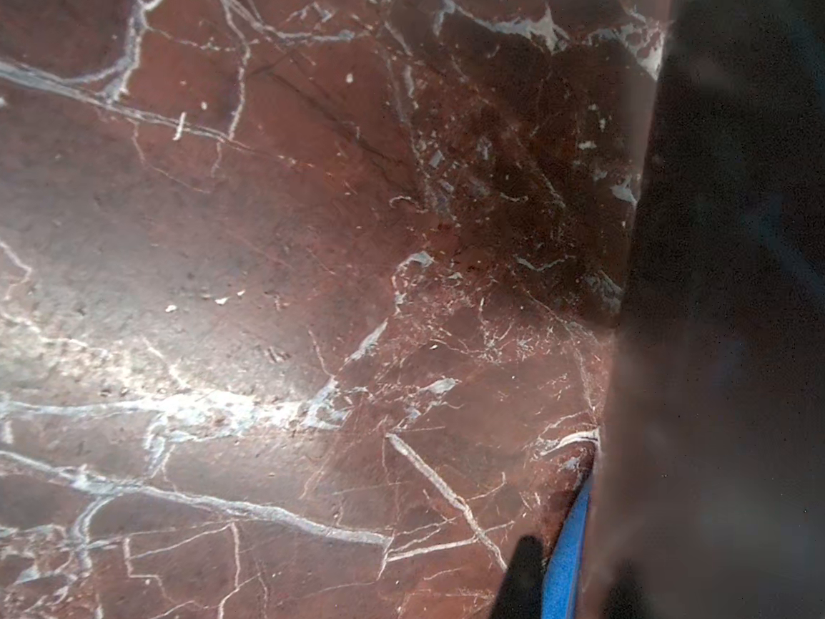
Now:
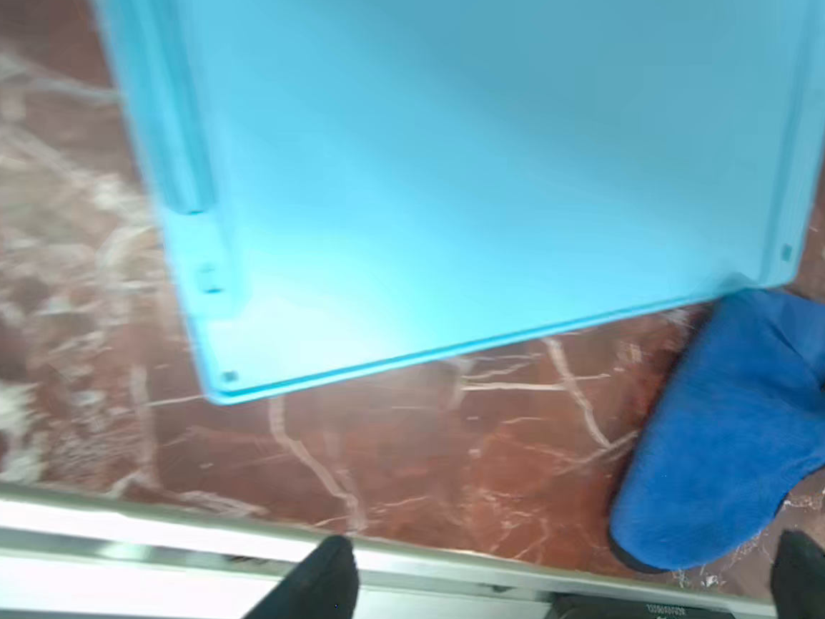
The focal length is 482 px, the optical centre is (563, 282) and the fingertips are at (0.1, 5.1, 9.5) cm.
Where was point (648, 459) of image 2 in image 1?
[554, 587]
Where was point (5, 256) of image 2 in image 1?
out of view
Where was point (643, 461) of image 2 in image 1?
[550, 590]
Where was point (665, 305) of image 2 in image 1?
[558, 455]
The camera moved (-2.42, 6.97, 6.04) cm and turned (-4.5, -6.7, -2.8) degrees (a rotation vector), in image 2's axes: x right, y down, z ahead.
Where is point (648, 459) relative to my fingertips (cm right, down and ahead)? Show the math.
In image 1: (554, 587)
Lens distortion: small, but non-square pixels can throw off triangulation
Estimated depth ≈ 26.5 cm
Right of the camera ≈ 4.7 cm
Down from the camera ≈ 9.1 cm
From the fingertips = (right, down, depth) - fingertips = (4.7, 9.1, 26.5) - (0.1, 5.1, 9.5) = (4.6, 4.0, 17.0) cm
Between the fingers? no
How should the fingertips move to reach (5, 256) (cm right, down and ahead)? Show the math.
In image 1: out of view, so can't triangulate
Estimated depth ≈ 13.7 cm
Right of the camera = (x - centre x) · depth / focal length = (5 - 563) · 13.7 / 482 = -15.9 cm
Down from the camera = (y - centre y) · depth / focal length = (256 - 282) · 13.7 / 482 = -0.7 cm
From the fingertips = (right, down, depth) - fingertips = (-15.9, -0.7, 13.7) - (0.1, 5.1, 9.5) = (-16.0, -5.8, 4.2) cm
Between the fingers? no
